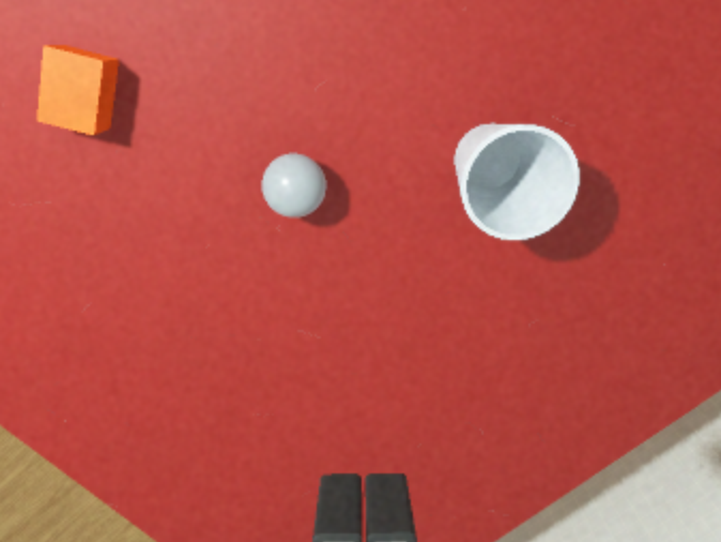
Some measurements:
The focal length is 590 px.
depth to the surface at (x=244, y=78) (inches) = 15.1
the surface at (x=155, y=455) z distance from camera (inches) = 19.6
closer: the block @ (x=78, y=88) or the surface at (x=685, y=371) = block @ (x=78, y=88)
